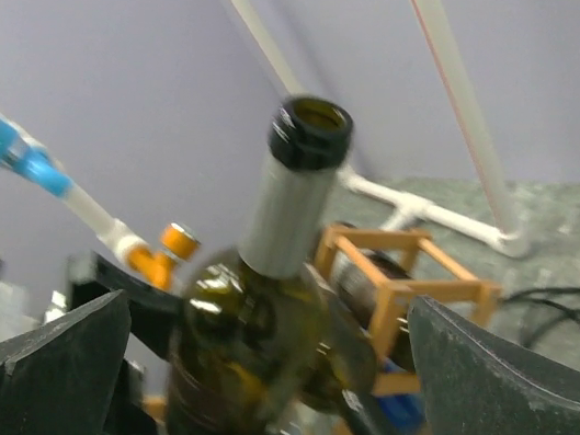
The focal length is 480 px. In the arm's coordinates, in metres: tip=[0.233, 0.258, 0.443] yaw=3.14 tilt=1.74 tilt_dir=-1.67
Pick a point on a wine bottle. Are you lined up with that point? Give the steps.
Wine bottle: at (336, 391)
Spot straight below the gripper: below the image
Offset right in the image ≈ -0.054 m
Offset up in the image ≈ 0.090 m
Image right, in the arm's axes = (cos(yaw), sin(yaw)) = (cos(3.14), sin(3.14)) = (-1.000, 0.002)
Image up, in the arm's axes = (-sin(yaw), cos(yaw)) = (-0.002, -1.000)
Move = offset right × image right + offset up × image up = -0.054 × (-1.000, 0.002) + 0.090 × (-0.002, -1.000) = (0.054, -0.090) m
Target = tip + move = (0.233, 0.258) + (0.054, -0.090) = (0.287, 0.168) m
Distance to move = √(0.054² + (-0.090)²) = 0.105 m
Lined up (within 0.02 m)? 0.105 ≥ 0.02, so no
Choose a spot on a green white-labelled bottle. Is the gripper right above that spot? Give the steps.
Green white-labelled bottle: at (251, 329)
Spot straight below the gripper: below the image
Offset right in the image ≈ -0.034 m
Offset up in the image ≈ 0.037 m
Image right, in the arm's axes = (cos(yaw), sin(yaw)) = (cos(3.14), sin(3.14)) = (-1.000, 0.002)
Image up, in the arm's axes = (-sin(yaw), cos(yaw)) = (-0.002, -1.000)
Move = offset right × image right + offset up × image up = -0.034 × (-1.000, 0.002) + 0.037 × (-0.002, -1.000) = (0.034, -0.037) m
Target = tip + move = (0.233, 0.258) + (0.034, -0.037) = (0.267, 0.221) m
Distance to move = √(0.034² + (-0.037)²) = 0.050 m
Lined up (within 0.02 m)? 0.050 ≥ 0.02, so no
